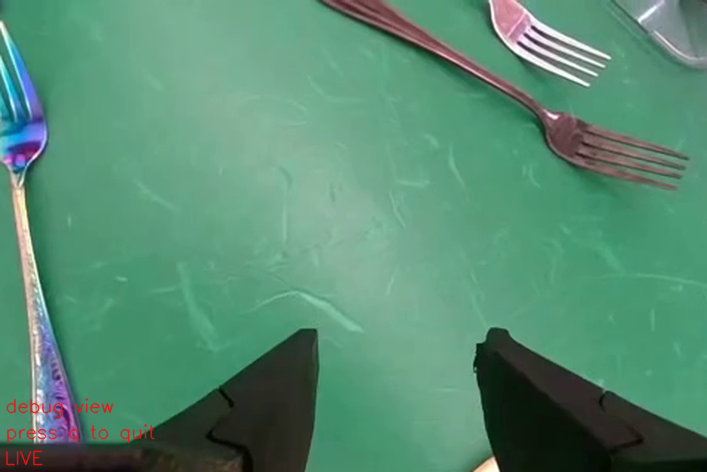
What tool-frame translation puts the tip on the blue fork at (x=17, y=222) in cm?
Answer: 15.2 cm left, 0.4 cm up and 9.7 cm forward
